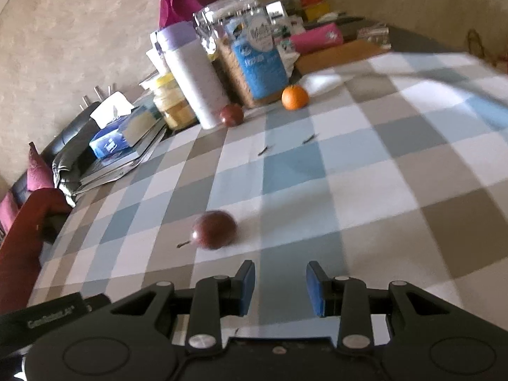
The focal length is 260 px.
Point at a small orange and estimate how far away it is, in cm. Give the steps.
Pixel: (294, 96)
Opposite edges: (281, 101), (307, 92)
Apparent size = √((307 − 281)² + (101 − 92)²) = 28 px
Physical size ≈ 3.9 cm
Distance from the camera = focal length × physical size ÷ apparent size = 260 × 3.9 ÷ 28 = 36.2 cm
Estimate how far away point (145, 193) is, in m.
0.359
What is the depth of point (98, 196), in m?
0.440
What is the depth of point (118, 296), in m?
0.225
